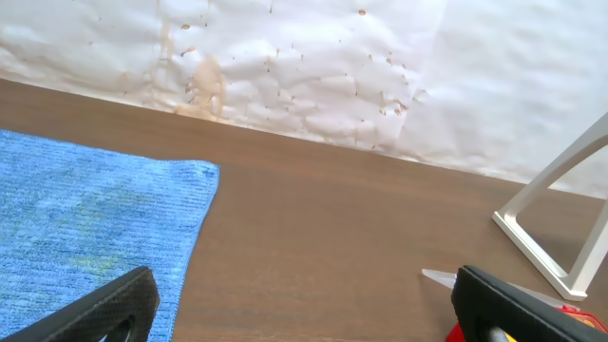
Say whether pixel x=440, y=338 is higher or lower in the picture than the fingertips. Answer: Pixel x=440, y=338 is lower in the picture.
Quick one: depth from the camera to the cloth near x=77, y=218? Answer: Roughly 12.5 inches.
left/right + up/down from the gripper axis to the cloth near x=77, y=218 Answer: Move the gripper 9.4 inches left and 4.3 inches down.
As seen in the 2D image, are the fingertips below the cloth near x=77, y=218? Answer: Yes.
